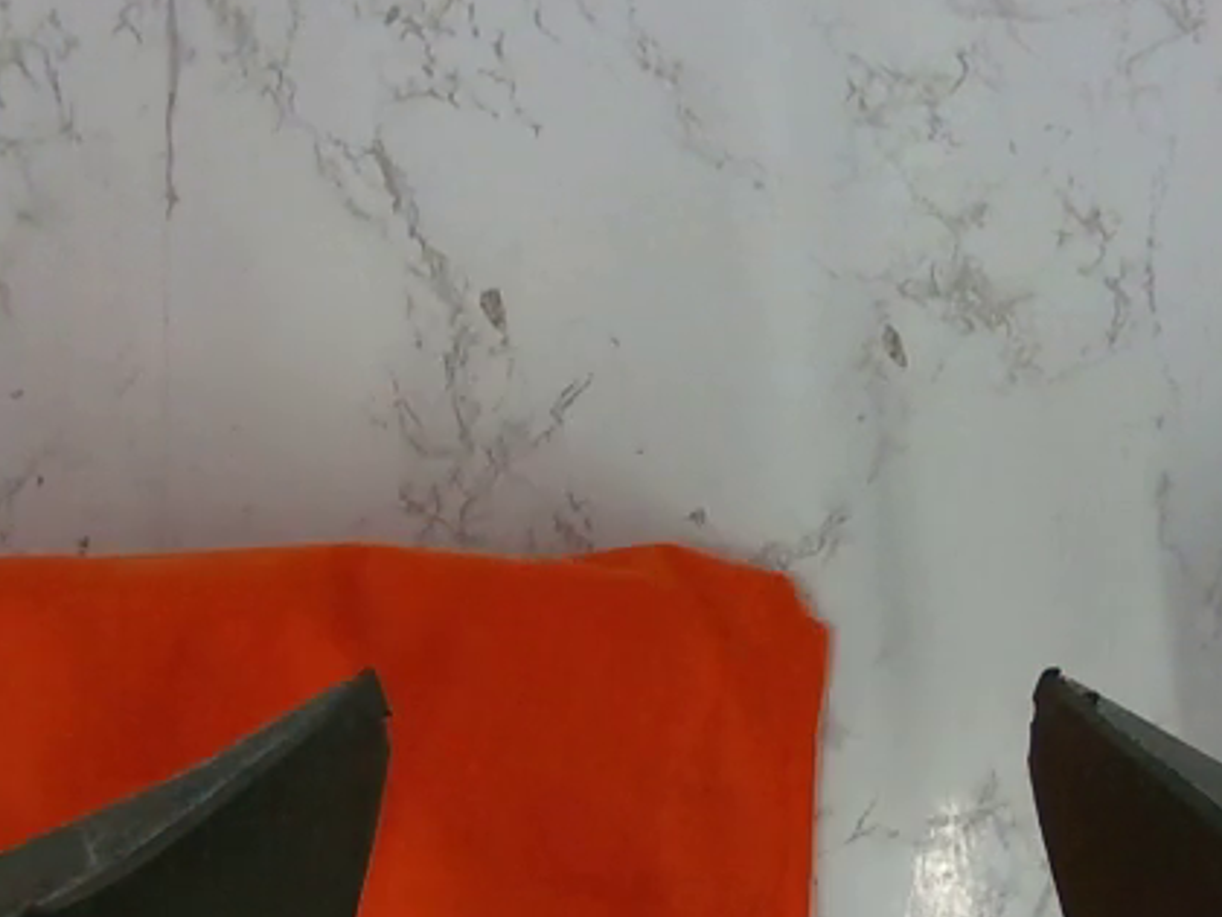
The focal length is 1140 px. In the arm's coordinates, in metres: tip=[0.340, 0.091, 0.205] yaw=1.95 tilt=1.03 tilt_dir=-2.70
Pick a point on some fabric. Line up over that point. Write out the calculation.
Fabric: at (597, 810)
Where the gripper would land: (777, 724)
Error right in the picture ≈ -0.050 m
Error up in the picture ≈ -0.023 m
Picture right, in the arm's axes = (cos(yaw), sin(yaw)) = (cos(1.95), sin(1.95)) = (-0.370, 0.929)
Picture up, in the arm's axes = (-sin(yaw), cos(yaw)) = (-0.929, -0.370)
Move = error right * picture right + error up * picture up = -0.050 * (-0.370, 0.929) + (-0.023) * (-0.929, -0.370) = (0.040, -0.038) m
New position = tip + move = (0.340, 0.091) + (0.040, -0.038) = (0.380, 0.053) m
Distance to move = sqrt(0.040^2 + (-0.038)^2) = 0.055 m
Lined up to begin with (within 0.02 m)? 0.055 >= 0.02, so no
